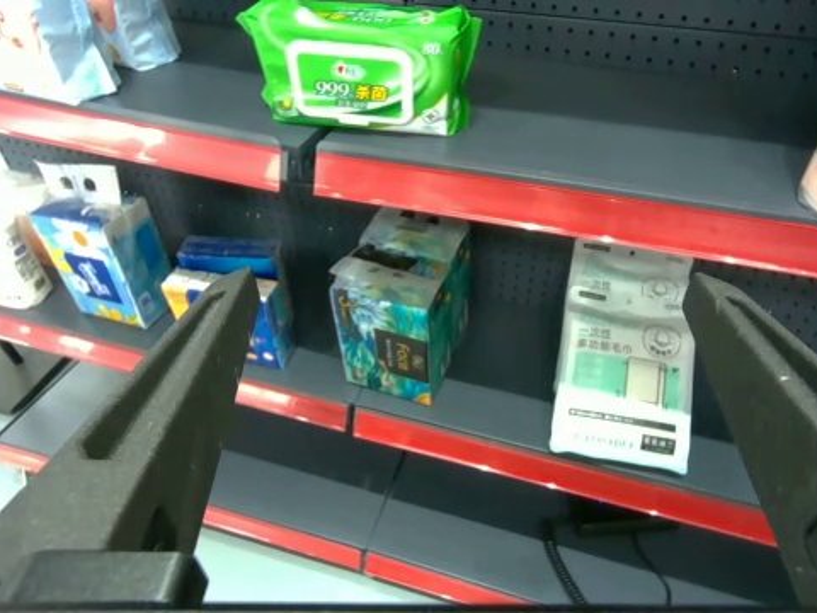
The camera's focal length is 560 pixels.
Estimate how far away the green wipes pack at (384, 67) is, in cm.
50.7
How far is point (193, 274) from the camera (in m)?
0.749
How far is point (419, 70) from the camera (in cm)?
48.4
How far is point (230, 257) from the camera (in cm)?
76.4
